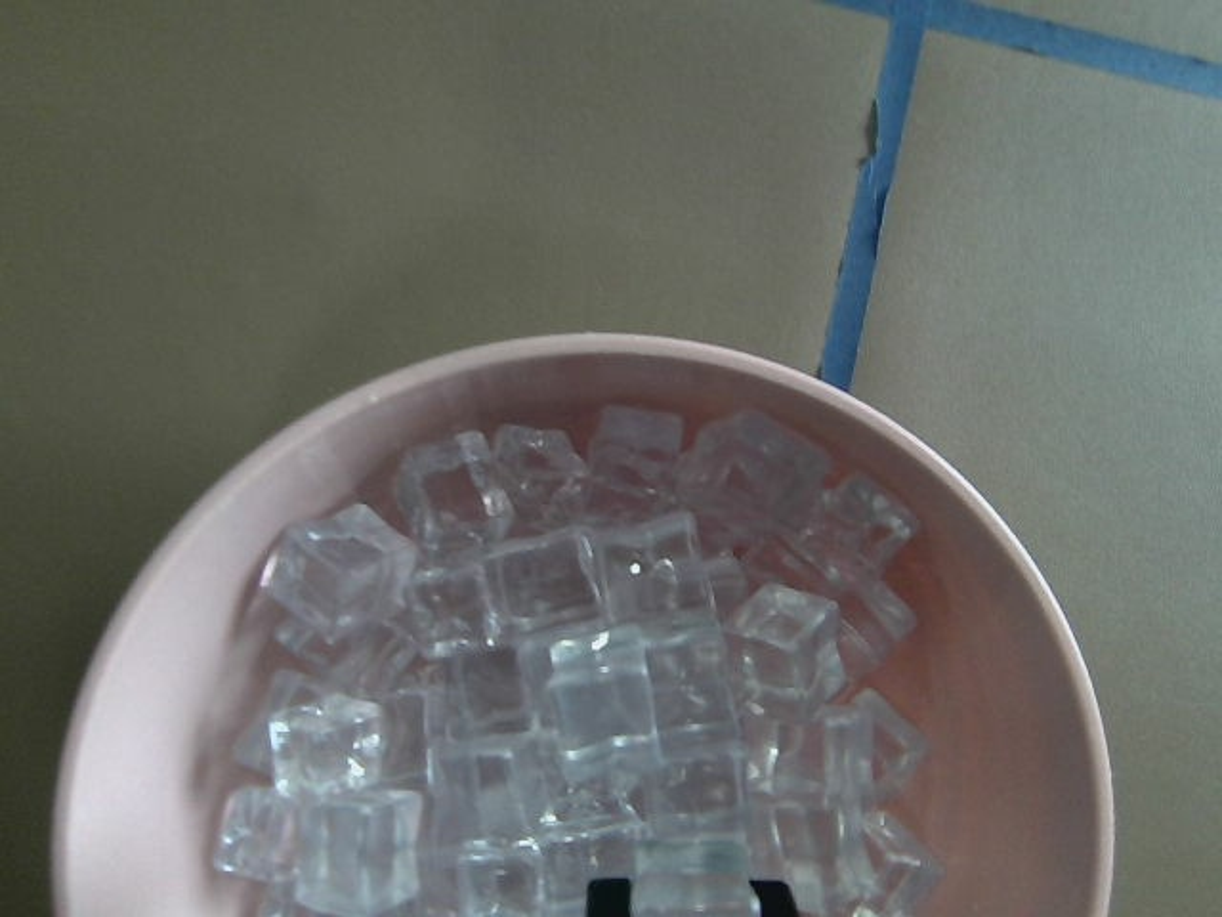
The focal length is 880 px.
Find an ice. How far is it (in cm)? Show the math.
Position in the image: (337, 572)
Opposite edges: (289, 527), (394, 612)
Apparent size = sqrt((394 - 289)^2 + (612 - 527)^2) = 135 px
Real size ≈ 3.1 cm
Distance from the camera = focal length * real size / apparent size = 880 * 3.1 / 135 = 20.2 cm
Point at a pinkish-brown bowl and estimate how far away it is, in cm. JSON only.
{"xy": [1007, 801], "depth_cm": 19.9}
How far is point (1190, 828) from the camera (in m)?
0.28
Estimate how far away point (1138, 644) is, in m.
0.28
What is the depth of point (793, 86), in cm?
25.6
